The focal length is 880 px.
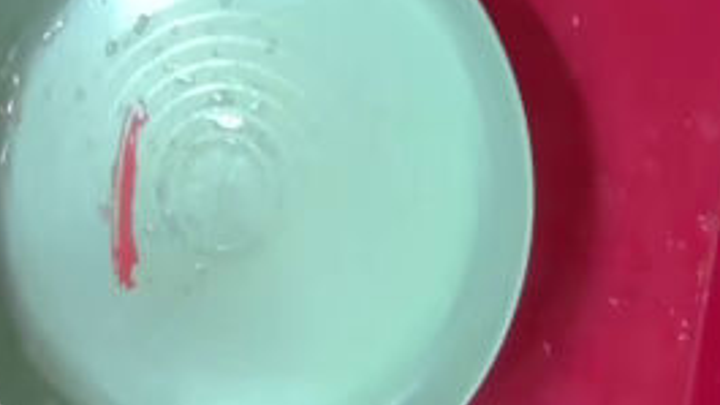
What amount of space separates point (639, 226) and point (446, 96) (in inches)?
2.40

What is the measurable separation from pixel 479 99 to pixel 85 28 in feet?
0.405

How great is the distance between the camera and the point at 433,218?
9.47 inches

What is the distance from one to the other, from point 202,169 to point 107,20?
0.055 metres

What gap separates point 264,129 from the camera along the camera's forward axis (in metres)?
0.254

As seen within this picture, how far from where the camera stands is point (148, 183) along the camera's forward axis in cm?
26.7

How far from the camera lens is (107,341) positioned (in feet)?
0.901

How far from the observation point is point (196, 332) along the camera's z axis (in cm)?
26.5

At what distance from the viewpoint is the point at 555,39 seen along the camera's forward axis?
229 millimetres

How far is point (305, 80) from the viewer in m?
0.249

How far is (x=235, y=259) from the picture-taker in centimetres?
25.9

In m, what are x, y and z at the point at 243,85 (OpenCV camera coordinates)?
(-0.034, -0.034, 0.255)

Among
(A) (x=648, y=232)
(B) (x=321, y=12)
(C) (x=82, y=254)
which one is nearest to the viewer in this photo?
(A) (x=648, y=232)

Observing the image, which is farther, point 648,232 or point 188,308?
point 188,308

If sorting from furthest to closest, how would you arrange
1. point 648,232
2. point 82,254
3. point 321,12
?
point 82,254 → point 321,12 → point 648,232

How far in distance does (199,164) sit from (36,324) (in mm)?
77

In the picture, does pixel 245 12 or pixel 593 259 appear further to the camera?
pixel 245 12

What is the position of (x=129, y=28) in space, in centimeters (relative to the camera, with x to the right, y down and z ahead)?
(-6.9, -5.2, 26.5)

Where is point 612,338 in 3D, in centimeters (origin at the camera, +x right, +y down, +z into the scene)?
(6.6, 3.5, 22.9)

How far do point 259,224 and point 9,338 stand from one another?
0.295 ft

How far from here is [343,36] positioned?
9.64 inches

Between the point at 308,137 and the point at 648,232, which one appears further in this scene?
the point at 308,137

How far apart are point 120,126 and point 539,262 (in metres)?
0.131
